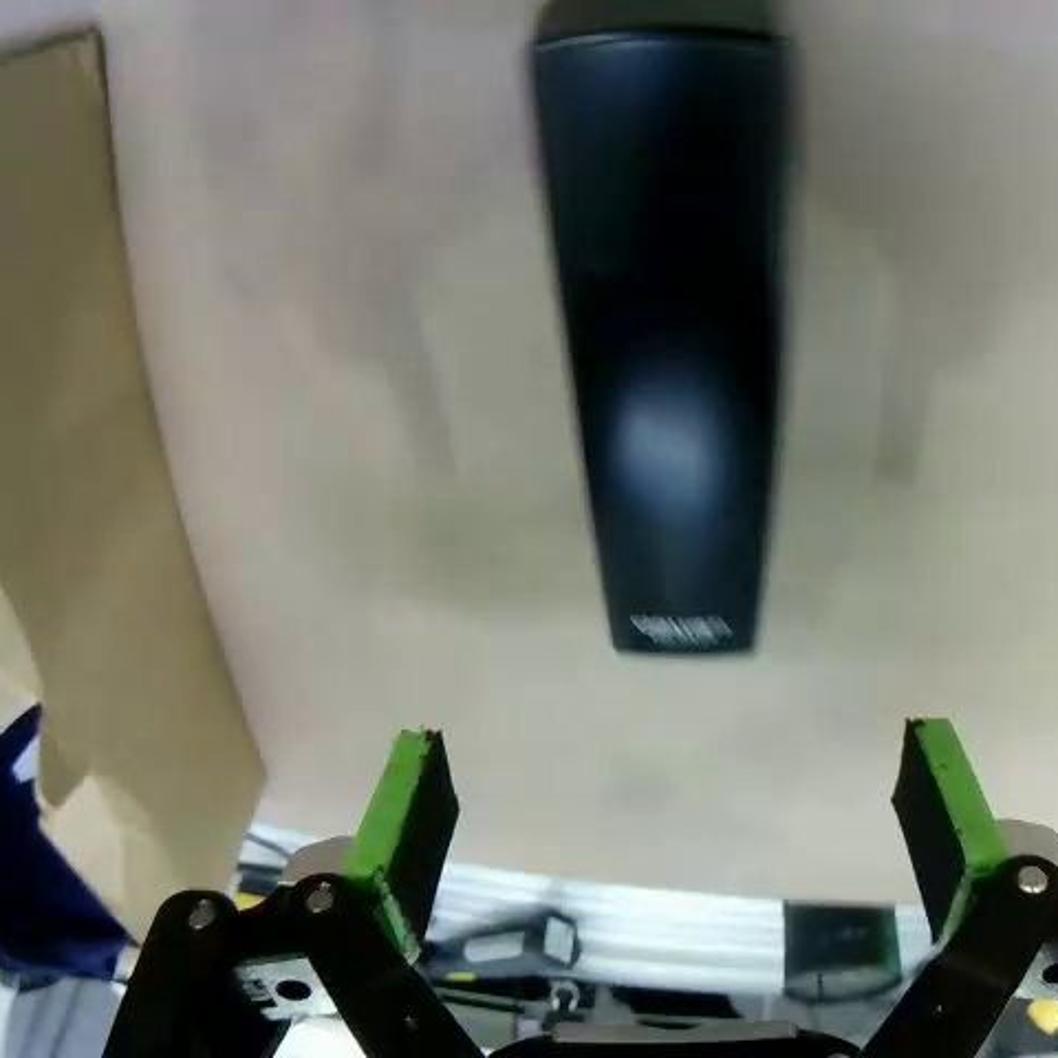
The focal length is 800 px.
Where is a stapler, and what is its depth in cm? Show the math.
Position in the image: (666, 400)
Opposite edges: (563, 328), (781, 328)
Apparent size = 781 - 563 = 218 px
True size ≈ 2.6 cm
Depth = focal length · true size / apparent size = 800 · 2.6 / 218 = 9.5 cm
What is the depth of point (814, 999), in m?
0.472
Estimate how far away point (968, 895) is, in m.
0.095
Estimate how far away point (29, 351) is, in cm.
11.1
